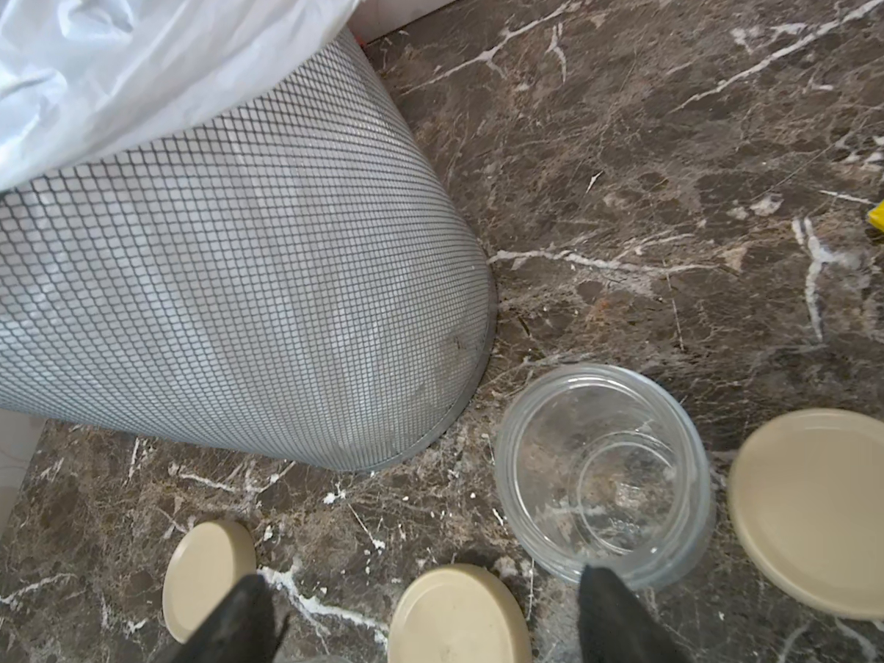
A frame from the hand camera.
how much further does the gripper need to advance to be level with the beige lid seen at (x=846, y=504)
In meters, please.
0.10 m
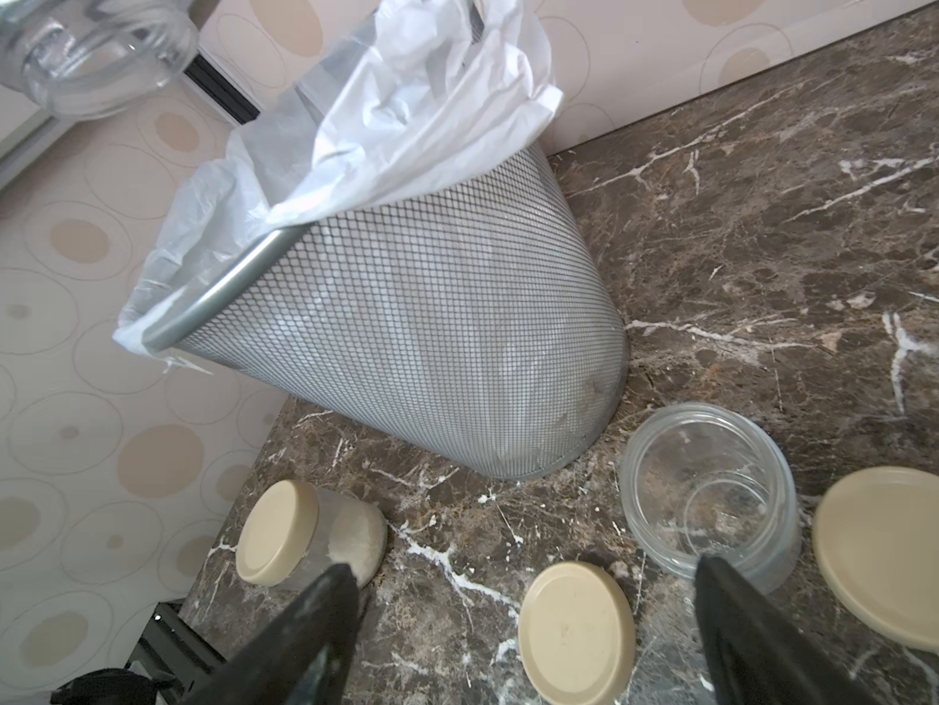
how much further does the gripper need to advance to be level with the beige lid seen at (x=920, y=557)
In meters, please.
0.08 m
